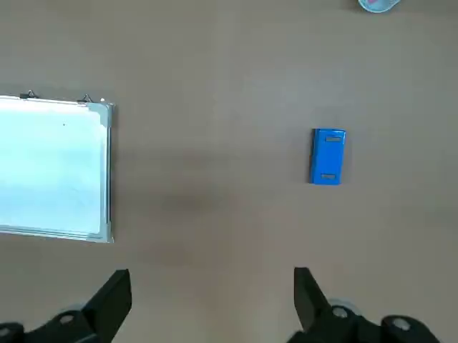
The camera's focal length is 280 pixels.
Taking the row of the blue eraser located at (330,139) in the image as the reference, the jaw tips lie below it.
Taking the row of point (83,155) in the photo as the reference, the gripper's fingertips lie below it.
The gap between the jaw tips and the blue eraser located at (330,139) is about 43.5 cm.
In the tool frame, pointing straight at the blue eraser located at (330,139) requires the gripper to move up.
